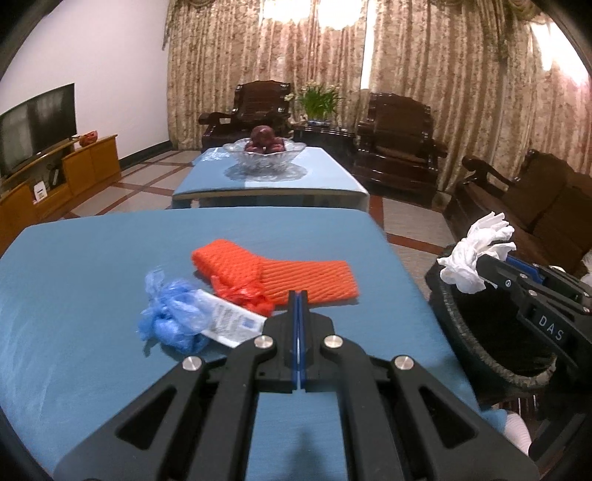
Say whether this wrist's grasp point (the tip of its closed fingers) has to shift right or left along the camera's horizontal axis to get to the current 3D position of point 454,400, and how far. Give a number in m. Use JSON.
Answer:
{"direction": "right", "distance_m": 0.048}

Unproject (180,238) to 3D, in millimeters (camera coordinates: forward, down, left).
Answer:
(400, -10, 226)

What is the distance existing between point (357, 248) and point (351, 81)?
2550 millimetres

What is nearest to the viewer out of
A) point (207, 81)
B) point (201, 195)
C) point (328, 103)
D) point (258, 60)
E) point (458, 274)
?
point (458, 274)

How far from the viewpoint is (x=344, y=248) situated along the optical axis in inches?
16.03

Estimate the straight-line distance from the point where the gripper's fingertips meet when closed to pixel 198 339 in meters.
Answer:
0.162

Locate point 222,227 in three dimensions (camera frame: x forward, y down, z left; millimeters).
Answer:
(439, -32, 150)

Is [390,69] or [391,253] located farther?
[390,69]

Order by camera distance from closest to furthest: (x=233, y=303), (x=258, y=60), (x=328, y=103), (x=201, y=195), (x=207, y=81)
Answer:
(x=233, y=303), (x=201, y=195), (x=328, y=103), (x=258, y=60), (x=207, y=81)

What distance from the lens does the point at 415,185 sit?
179.1 centimetres

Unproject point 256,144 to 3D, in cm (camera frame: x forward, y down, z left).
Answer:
(66.9, -31.3, 13.1)

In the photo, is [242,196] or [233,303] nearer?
[233,303]

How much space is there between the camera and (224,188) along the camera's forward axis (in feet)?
1.957

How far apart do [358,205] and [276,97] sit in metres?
2.308

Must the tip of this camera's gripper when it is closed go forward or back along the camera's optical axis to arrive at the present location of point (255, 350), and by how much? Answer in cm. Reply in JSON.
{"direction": "back", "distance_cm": 5.7}

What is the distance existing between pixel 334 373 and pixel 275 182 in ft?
2.020

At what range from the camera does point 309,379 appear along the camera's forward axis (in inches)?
2.60

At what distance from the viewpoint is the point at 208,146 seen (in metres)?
2.205

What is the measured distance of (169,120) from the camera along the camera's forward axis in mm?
3003

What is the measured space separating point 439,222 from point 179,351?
1967 millimetres

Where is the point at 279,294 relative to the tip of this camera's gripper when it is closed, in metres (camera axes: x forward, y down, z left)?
(0.152, 0.030, 0.022)

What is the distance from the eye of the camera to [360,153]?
72.09 inches

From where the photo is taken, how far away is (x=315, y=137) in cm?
210.0

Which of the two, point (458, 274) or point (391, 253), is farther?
point (391, 253)

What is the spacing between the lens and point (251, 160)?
63.0cm

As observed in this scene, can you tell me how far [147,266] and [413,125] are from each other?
8.578 ft

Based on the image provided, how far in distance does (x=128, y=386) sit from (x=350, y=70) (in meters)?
2.934
